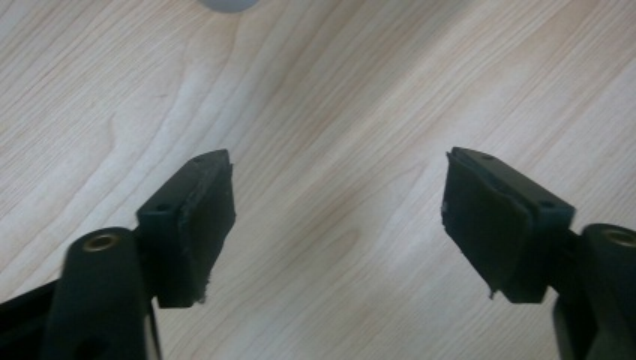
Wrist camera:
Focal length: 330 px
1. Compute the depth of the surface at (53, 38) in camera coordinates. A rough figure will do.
The surface at (53, 38) sits about 17 cm away.
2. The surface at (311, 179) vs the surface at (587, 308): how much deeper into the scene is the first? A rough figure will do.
Depth difference is 11 cm.
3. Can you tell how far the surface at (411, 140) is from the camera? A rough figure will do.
The camera is 17 cm from the surface at (411, 140).
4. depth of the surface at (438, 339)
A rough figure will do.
That's 16 cm.
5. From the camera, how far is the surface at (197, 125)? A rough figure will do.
Looks like 17 cm.
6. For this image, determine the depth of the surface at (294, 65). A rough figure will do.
It's 17 cm away.
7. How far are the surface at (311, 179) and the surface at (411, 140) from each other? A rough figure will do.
Roughly 6 cm in a straight line.
